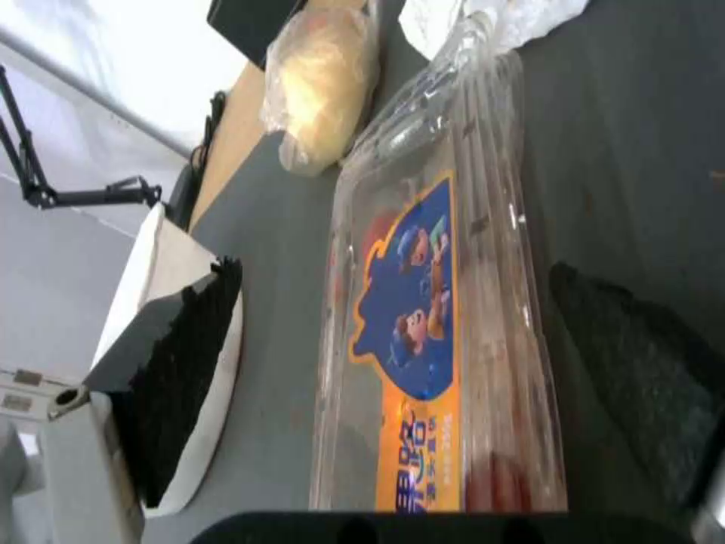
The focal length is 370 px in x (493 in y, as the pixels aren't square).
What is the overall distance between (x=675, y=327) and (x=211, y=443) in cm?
30.6

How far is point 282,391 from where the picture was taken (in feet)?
0.838

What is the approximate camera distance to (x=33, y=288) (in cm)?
92.9

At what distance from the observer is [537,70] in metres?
0.162

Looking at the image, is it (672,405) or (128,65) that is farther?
(128,65)

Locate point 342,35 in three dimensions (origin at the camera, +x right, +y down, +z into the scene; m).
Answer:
(-0.013, -0.118, 0.245)

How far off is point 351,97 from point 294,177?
0.372 feet

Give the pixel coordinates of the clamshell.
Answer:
[439, 301]

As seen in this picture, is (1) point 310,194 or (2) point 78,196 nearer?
(1) point 310,194

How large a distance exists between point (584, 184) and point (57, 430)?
158 millimetres

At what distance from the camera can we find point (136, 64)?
75.8cm

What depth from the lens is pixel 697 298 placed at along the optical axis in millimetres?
102

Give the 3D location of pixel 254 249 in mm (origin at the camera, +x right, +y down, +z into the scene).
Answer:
(-111, -17, 378)

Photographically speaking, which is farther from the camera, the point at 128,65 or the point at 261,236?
the point at 128,65

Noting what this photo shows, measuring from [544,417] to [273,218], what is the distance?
0.300 m

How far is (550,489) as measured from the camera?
0.093 meters

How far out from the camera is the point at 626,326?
0.089 m

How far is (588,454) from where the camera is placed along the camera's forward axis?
0.365 feet
